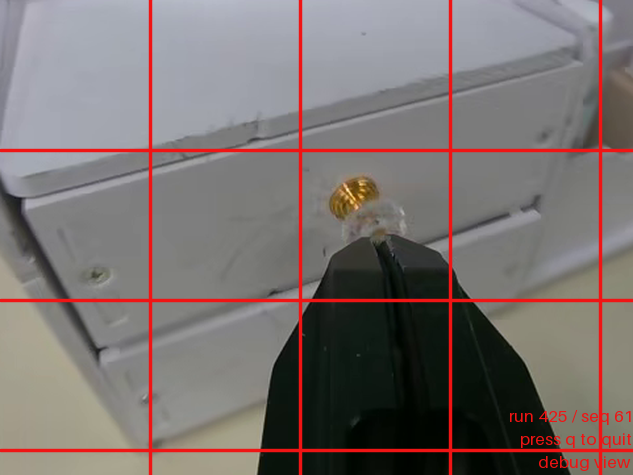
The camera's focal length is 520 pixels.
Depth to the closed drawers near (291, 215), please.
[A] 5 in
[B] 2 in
[A]
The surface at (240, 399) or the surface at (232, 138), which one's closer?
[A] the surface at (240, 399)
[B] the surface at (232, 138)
[B]
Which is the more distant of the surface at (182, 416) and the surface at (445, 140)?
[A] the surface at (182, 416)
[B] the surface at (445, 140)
[A]
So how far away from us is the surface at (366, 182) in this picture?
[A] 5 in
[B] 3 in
[A]
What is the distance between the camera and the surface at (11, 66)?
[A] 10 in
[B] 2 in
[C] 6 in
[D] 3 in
[C]
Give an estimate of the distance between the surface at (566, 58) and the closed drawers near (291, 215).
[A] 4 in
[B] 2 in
[A]
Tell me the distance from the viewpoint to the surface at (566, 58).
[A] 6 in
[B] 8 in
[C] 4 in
[A]
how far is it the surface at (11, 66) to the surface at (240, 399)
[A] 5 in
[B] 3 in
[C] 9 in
[A]
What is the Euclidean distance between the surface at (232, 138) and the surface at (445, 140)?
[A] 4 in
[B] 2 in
[B]
